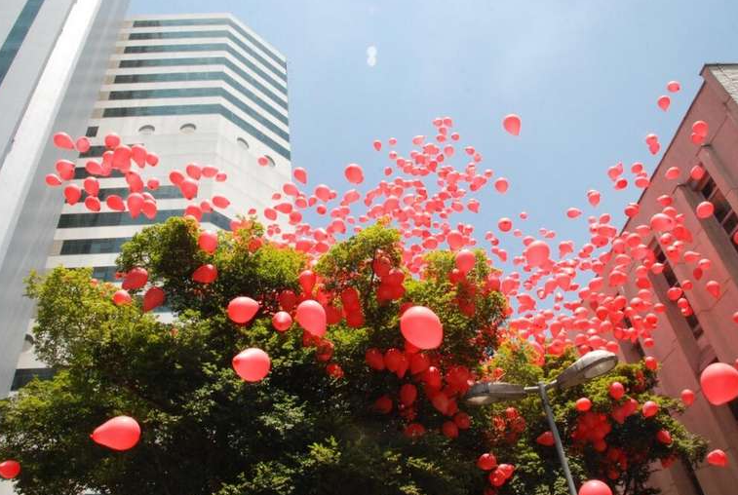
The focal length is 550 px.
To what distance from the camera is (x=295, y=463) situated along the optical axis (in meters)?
8.01

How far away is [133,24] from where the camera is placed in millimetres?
44375

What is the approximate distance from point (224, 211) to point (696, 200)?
24.1 meters

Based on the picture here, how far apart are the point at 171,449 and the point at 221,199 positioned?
17.4ft

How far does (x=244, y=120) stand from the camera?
127 ft

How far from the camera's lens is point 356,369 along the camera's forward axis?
32.0 ft

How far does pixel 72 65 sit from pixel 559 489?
29037 millimetres

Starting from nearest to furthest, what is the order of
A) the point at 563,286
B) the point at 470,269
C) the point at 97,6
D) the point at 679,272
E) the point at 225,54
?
the point at 470,269
the point at 563,286
the point at 679,272
the point at 97,6
the point at 225,54

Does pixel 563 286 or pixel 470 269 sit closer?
pixel 470 269

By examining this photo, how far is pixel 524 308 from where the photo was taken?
11.8 m

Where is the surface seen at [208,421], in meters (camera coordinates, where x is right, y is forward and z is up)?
(-2.46, 8.40, -2.66)

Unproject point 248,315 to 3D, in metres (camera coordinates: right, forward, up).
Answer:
(-1.81, 8.21, -1.01)

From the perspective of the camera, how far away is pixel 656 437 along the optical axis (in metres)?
12.0

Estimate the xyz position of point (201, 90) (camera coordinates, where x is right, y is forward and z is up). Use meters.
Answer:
(-11.83, 38.75, 11.11)

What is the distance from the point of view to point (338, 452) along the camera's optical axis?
25.4ft

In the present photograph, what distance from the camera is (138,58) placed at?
41.2 m

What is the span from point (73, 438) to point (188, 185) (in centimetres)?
500

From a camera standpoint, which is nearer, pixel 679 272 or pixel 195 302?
pixel 195 302

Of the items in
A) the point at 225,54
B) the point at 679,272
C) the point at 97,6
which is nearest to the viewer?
the point at 679,272

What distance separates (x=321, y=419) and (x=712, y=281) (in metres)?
9.88

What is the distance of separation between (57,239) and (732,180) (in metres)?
31.4

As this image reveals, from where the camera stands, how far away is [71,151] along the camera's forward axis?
30.5 m

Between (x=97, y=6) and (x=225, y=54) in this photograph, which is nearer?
(x=97, y=6)
